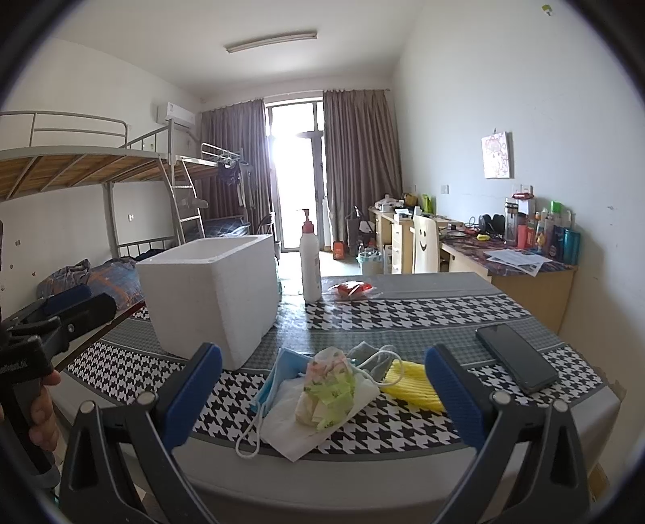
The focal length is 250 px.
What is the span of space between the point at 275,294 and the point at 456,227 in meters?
1.336

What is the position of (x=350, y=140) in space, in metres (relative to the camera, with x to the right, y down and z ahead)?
(0.427, -2.130, 3.485)

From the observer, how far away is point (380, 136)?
3.437m

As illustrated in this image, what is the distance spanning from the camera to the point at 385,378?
0.274 meters

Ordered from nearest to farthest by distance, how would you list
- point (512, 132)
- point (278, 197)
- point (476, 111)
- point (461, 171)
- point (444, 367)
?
point (444, 367) < point (512, 132) < point (476, 111) < point (461, 171) < point (278, 197)

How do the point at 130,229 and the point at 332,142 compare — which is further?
the point at 332,142

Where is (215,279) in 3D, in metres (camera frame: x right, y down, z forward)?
(-0.127, 0.005, 0.274)

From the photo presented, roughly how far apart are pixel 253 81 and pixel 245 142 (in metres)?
1.140

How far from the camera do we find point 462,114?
1443 millimetres

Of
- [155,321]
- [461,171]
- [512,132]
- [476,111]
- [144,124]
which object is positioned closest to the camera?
[155,321]

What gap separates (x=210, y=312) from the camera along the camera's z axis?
28.9 cm

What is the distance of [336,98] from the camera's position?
128.46 inches

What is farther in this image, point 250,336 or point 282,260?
point 282,260

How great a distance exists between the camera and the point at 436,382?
0.294 feet

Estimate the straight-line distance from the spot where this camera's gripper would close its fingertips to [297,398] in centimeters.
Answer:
14.0

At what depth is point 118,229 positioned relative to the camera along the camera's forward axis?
204.7 centimetres

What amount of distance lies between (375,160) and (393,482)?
158.88 inches

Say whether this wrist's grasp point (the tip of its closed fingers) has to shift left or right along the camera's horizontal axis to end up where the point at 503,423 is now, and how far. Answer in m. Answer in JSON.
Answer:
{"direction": "right", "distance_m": 0.051}

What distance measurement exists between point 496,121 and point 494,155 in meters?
0.248

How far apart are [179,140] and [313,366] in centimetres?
427.3

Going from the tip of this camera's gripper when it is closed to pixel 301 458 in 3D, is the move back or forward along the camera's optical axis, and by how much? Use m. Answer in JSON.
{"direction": "forward", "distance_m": 0.060}

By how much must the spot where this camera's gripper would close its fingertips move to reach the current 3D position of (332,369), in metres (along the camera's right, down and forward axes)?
(0.008, 0.055, 0.100)

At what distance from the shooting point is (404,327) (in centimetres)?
41.0

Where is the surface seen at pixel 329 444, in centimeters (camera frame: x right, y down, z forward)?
(0.6, 16.9, 20.5)

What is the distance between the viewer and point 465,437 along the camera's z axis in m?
0.060

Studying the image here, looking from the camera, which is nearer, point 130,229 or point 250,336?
point 250,336

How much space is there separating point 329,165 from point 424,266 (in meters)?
2.907
